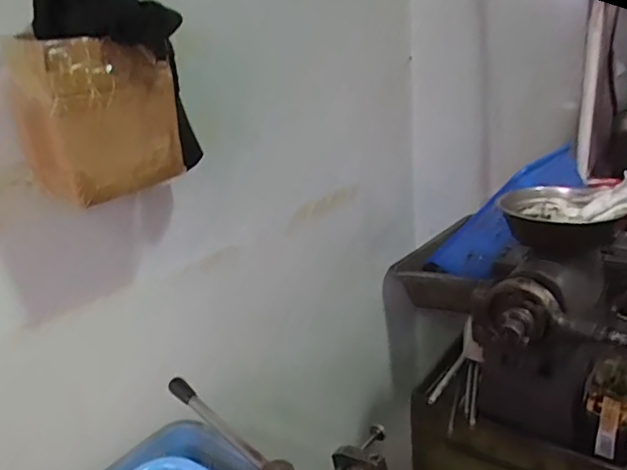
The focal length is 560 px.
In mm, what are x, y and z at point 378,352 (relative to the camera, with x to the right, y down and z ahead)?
(164, 299, 1436)

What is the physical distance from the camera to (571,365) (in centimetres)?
85.2

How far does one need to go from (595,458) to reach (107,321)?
714 mm

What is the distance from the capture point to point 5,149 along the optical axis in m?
0.65

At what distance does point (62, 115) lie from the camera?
0.57 metres

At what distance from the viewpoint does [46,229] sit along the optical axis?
2.304 feet

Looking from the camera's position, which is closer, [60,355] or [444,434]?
[60,355]

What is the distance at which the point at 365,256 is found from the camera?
1348mm

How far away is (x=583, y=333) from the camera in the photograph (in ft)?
2.47

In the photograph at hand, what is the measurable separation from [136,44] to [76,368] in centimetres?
43.3

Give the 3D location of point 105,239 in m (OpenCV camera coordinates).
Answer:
(-0.279, 0.006, 0.750)

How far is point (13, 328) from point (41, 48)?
0.36 m

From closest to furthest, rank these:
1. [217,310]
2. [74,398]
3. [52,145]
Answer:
[52,145]
[74,398]
[217,310]

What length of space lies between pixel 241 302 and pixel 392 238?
51.9cm

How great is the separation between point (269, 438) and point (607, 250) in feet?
2.23

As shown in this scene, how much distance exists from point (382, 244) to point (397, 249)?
0.04 metres

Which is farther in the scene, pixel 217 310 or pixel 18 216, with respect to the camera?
pixel 217 310

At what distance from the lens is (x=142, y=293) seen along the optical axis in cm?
81.2

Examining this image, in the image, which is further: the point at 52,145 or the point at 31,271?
the point at 31,271

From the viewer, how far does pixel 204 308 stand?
914 mm

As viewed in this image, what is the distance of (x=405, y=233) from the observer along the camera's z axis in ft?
4.76

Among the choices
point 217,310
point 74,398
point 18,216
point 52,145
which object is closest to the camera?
point 52,145

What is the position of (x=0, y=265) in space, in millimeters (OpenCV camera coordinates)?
(-377, 37, 675)
